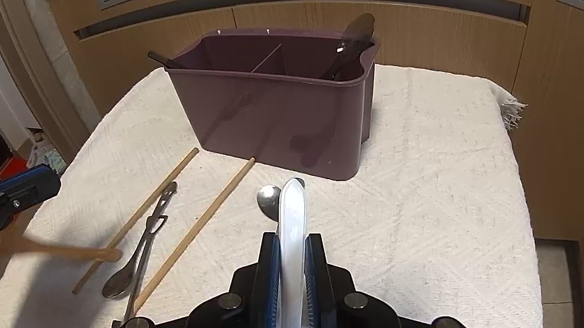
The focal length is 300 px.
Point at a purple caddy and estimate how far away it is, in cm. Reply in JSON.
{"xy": [283, 116], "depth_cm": 24.1}
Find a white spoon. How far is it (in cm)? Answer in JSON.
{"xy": [291, 223], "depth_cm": 12.6}
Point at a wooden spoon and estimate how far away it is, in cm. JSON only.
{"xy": [67, 251], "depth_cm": 23.8}
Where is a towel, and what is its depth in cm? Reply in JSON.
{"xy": [440, 199], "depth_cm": 24.1}
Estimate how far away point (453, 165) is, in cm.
26.5
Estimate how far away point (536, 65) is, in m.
0.319
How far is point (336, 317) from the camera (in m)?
0.075
